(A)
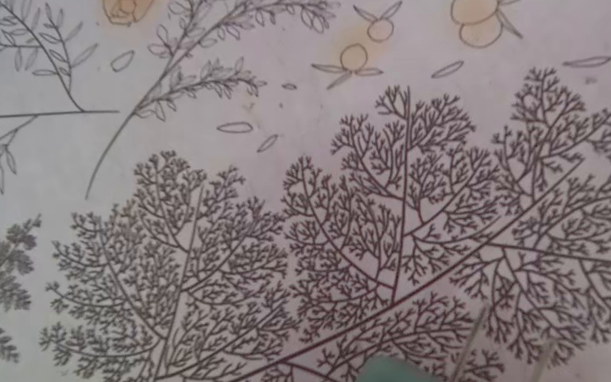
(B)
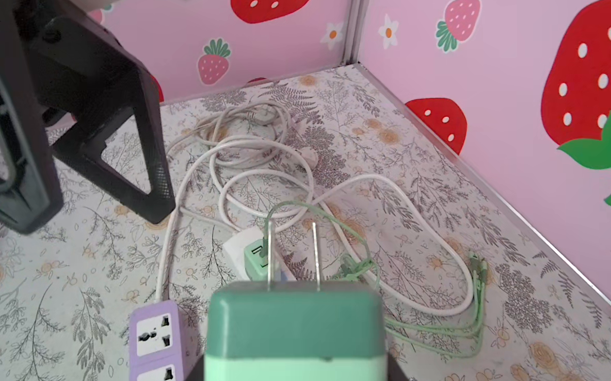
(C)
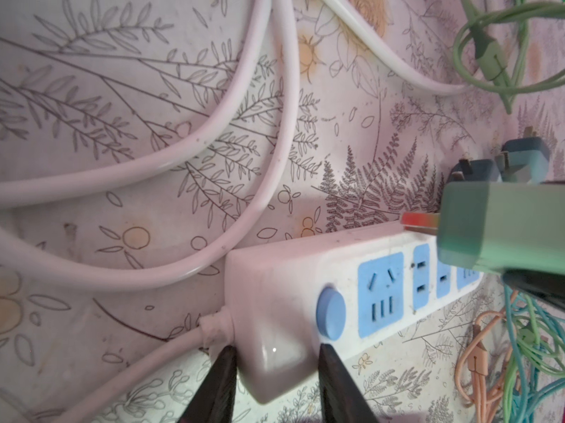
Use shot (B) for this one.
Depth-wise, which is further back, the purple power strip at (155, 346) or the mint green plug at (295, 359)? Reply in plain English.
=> Between the purple power strip at (155, 346) and the mint green plug at (295, 359), the more distant from the lens is the purple power strip.
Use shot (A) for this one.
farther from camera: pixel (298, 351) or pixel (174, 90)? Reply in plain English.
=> Depth comparison of pixel (298, 351) and pixel (174, 90): the farther is pixel (174, 90).
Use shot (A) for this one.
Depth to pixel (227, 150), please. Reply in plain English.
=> From where the picture was taken, pixel (227, 150) is about 14.0 centimetres away.
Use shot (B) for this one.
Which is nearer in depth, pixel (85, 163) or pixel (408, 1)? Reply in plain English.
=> The nearer to the camera, of pixel (85, 163) and pixel (408, 1), is pixel (85, 163).
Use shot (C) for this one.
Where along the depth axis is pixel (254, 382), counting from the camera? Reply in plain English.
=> From where the picture was taken, pixel (254, 382) is about 7.6 centimetres away.
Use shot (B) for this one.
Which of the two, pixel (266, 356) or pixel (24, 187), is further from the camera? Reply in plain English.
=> Out of pixel (266, 356) and pixel (24, 187), the one further from the camera is pixel (24, 187).
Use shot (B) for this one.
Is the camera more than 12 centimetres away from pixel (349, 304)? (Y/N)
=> N
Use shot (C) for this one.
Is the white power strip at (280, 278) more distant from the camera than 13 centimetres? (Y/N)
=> N
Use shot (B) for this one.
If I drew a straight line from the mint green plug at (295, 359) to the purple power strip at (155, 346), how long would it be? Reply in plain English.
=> Going straight from the mint green plug at (295, 359) to the purple power strip at (155, 346) covers 33.0 centimetres.
